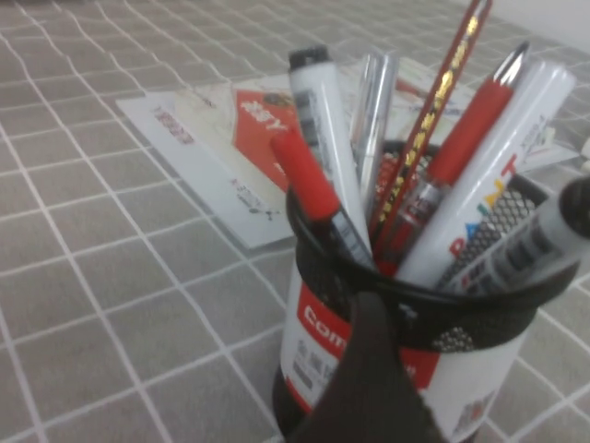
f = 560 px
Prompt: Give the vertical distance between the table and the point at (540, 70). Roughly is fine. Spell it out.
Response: Thirteen centimetres.

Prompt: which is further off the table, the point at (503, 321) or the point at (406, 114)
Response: The point at (503, 321).

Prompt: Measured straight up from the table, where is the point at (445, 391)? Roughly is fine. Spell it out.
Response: Six centimetres.

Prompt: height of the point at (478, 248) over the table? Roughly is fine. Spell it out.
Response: Seven centimetres.

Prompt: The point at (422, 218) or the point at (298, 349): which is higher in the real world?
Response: The point at (422, 218).

